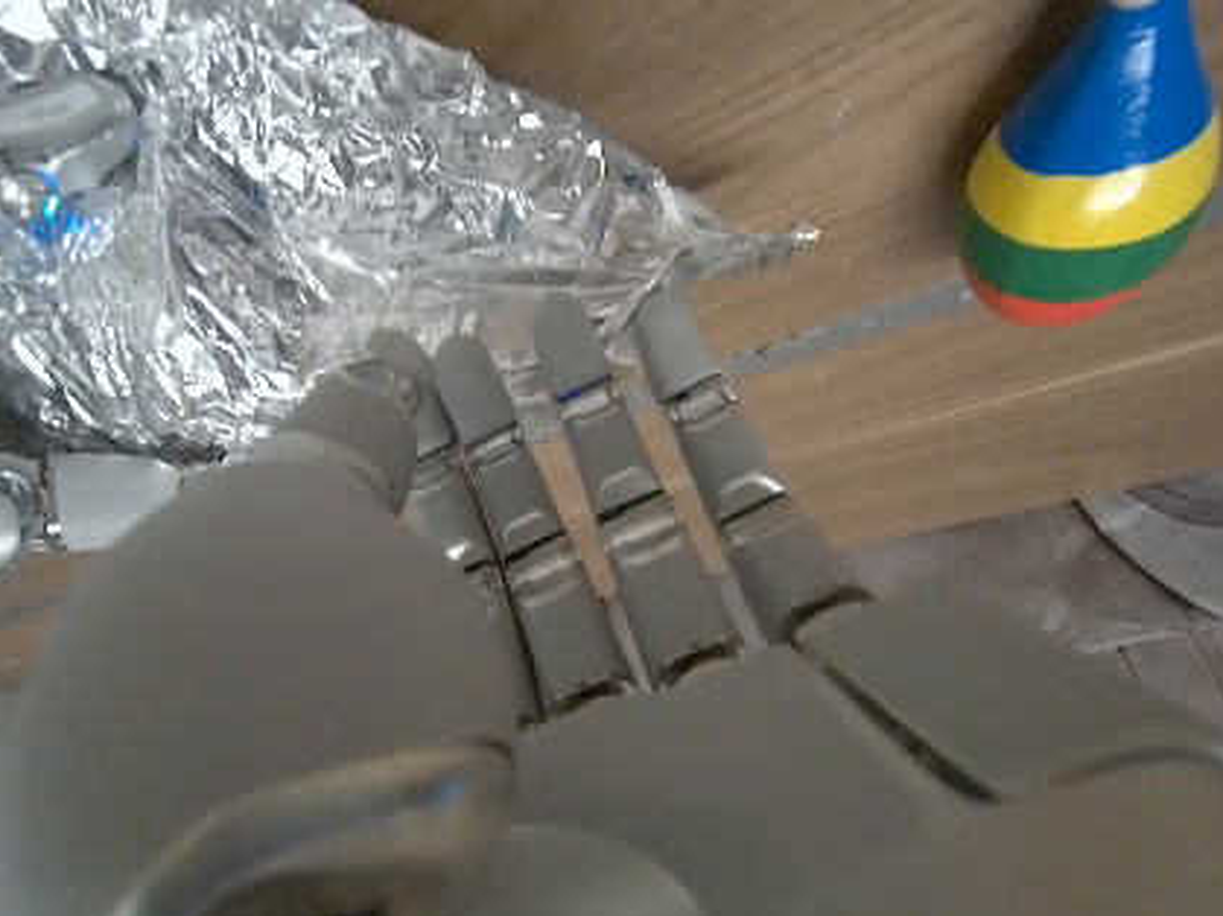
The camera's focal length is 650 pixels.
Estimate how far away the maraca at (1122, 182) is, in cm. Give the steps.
Real size ≈ 5.4 cm
Edges: (1022, 96), (1186, 237)
Size in pixels = √((1186 - 1022)² + (237 - 96)²) = 216 px
Distance = focal length × real size / size in pixels = 650 × 5.4 / 216 = 16.3 cm
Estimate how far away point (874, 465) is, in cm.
38.7
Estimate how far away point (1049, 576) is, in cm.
43.6
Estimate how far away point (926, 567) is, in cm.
47.1
